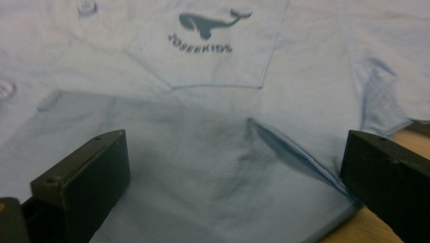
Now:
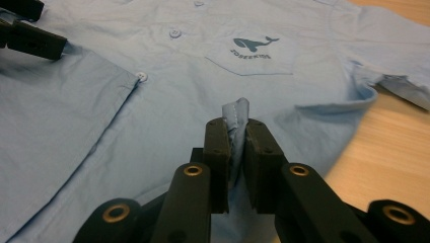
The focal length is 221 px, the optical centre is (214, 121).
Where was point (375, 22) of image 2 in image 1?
out of view
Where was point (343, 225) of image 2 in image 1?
on the gripper
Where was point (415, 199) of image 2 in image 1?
out of view
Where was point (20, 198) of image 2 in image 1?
out of view
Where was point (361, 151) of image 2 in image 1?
hidden
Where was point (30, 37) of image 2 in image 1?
moved
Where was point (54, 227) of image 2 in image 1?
out of view
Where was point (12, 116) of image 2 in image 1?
out of view
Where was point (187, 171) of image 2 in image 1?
on the gripper
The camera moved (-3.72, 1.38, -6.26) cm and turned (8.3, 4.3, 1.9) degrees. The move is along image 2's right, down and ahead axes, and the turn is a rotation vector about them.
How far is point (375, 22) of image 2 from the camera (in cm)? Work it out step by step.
Match in image 1: out of view, so can't triangulate
Depth by eye: about 27.6 cm
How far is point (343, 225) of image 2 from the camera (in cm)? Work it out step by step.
Match in image 1: it moves with the camera, so can't triangulate
Depth by eye: about 4.8 cm
